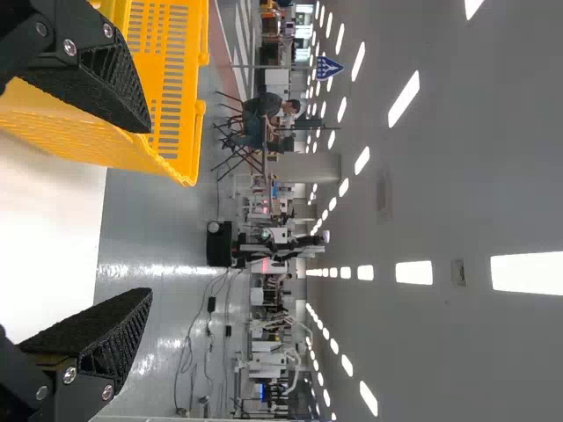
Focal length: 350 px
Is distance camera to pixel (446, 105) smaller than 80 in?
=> No
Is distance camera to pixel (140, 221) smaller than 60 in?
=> No
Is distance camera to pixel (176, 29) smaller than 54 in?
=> Yes
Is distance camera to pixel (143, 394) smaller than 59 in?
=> No
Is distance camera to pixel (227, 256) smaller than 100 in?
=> No
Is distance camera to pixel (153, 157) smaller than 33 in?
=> Yes
